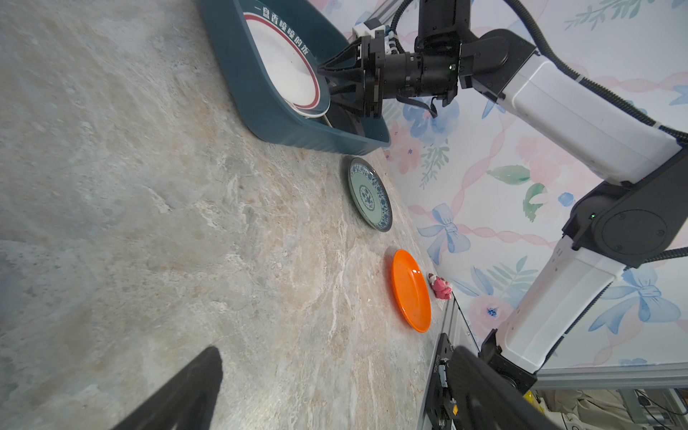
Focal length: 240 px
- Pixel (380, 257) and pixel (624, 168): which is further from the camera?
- Pixel (380, 257) is further.
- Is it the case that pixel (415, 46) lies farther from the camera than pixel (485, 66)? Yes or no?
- Yes
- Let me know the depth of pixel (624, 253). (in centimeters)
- I'd say 28.6 centimetres.
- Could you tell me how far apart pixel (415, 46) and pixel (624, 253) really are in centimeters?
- Best guess: 36.7 centimetres.
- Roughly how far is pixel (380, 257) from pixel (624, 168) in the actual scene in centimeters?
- That's roughly 32.8 centimetres.
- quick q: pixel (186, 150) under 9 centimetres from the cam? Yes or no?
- No
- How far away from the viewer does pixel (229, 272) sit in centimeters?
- Roughly 21.6 centimetres.
